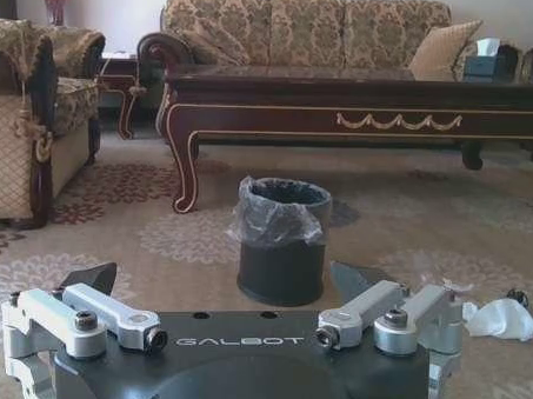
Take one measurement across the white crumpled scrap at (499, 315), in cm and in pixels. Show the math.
Physical size ≈ 9.0 cm
Endpoints: (498, 338), (500, 298)
Size in pixels = √((500 - 498)² + (338 - 298)²) = 40 px
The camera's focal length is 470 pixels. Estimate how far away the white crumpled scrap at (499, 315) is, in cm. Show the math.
Distance = focal length × physical size / size in pixels = 470 × 9.0 / 40 = 105.8 cm
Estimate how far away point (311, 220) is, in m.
1.05
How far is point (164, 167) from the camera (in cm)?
231.0
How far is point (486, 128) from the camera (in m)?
1.67
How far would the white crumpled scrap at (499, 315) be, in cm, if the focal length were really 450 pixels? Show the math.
Distance = focal length × physical size / size in pixels = 450 × 9.0 / 40 = 101.2 cm
